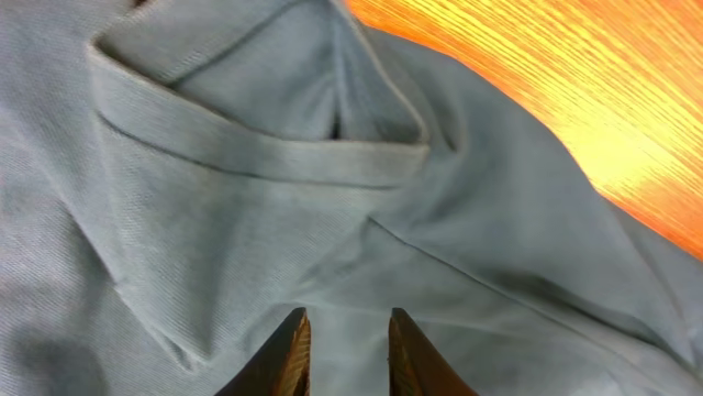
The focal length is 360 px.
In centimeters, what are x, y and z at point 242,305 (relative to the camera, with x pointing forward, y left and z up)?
(19.9, 6.2, -6.0)

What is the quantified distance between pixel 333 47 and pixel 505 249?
6.88 inches

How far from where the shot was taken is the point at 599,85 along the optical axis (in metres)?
0.21

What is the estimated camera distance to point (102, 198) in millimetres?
173

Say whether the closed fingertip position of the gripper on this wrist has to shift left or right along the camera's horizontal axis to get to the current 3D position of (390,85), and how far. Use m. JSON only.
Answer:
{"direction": "right", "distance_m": 0.020}

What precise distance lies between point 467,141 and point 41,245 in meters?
0.24

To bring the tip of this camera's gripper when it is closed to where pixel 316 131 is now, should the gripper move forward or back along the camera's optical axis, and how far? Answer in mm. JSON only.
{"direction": "forward", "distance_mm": 91}

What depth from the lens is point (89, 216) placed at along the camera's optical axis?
176mm

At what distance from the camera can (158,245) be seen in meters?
0.18

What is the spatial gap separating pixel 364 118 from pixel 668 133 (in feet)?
0.70

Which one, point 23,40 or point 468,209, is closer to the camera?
point 23,40

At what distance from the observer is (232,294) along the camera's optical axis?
19.7 centimetres

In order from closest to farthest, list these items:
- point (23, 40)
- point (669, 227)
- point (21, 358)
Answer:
point (23, 40)
point (21, 358)
point (669, 227)

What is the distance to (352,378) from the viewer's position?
0.842 ft

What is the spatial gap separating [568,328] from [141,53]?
0.34 meters

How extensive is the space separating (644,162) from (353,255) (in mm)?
212

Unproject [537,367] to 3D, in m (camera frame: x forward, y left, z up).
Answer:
(0.297, -0.156, -0.142)

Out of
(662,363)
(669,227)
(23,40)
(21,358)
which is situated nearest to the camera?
(23,40)

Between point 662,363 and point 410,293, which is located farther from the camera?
point 662,363

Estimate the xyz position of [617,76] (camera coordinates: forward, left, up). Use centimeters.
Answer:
(21.6, -16.2, 7.5)

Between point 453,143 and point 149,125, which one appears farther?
point 453,143

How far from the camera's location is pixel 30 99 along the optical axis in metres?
0.16

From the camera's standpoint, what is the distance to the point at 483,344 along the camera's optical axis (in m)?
0.27

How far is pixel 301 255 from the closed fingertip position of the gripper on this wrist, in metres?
0.11

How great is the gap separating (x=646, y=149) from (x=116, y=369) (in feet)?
1.20

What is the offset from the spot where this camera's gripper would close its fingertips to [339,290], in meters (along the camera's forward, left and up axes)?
(0.128, 0.007, -0.024)

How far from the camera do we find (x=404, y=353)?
0.07 metres
